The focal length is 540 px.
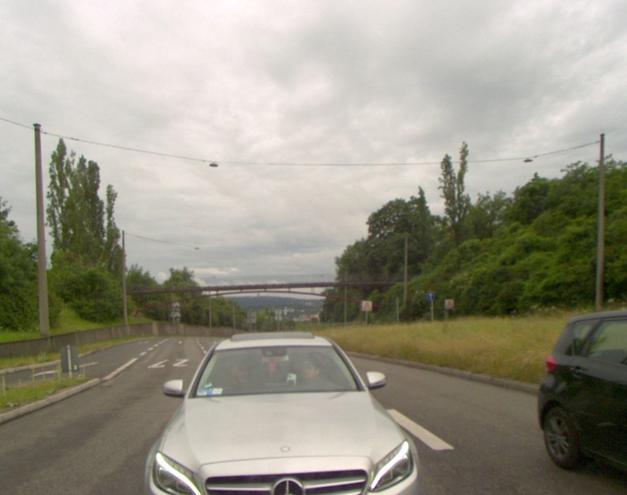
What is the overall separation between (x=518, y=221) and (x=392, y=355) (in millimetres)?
49964

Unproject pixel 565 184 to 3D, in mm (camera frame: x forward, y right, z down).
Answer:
(65975, 29289, -6815)

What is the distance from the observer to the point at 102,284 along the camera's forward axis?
48.6m

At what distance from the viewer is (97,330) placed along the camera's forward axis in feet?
132

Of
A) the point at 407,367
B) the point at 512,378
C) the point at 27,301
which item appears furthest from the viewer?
the point at 27,301

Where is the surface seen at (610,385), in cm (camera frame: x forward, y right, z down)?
(455, 251, 119)

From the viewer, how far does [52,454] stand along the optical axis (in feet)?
22.1

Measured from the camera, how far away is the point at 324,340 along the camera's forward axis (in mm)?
30573

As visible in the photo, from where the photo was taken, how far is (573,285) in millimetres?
38749

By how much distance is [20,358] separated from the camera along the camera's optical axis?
23.0 m

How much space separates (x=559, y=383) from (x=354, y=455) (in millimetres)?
3097

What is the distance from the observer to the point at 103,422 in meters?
9.07

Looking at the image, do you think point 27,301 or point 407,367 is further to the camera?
point 27,301

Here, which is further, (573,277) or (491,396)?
(573,277)

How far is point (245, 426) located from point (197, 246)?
57.6m

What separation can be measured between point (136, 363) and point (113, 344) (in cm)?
1810

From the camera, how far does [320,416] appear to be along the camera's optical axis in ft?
13.0

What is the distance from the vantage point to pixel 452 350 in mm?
15096

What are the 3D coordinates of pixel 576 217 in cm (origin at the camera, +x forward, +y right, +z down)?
(5419, 2535, -254)

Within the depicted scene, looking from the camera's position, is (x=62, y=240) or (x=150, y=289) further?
(x=150, y=289)

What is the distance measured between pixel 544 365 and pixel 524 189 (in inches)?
2791

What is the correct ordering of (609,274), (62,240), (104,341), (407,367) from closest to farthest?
(407,367) < (609,274) < (104,341) < (62,240)

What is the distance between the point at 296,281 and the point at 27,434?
67.9m
